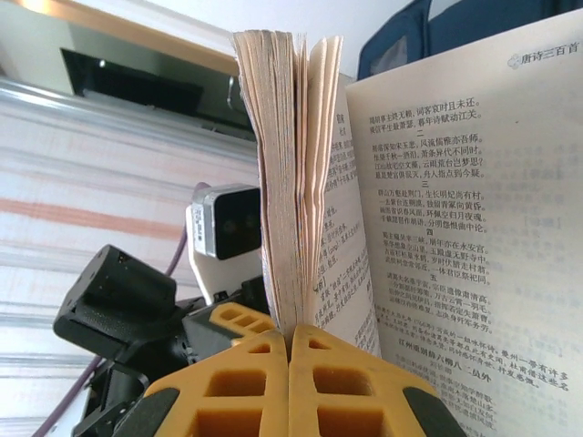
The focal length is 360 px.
* **distance from camera to the point at (x=281, y=87) (metres):** 0.085
* **closer: the point at (x=497, y=209) or the point at (x=107, y=177):** point at (x=497, y=209)
* **measured depth of the point at (x=130, y=164) (metres):** 0.819
* **nearer item, the point at (x=382, y=99) vs the point at (x=102, y=306):** point at (x=382, y=99)
* **measured distance the point at (x=451, y=228) to the point at (x=102, y=306) (metres):** 0.214
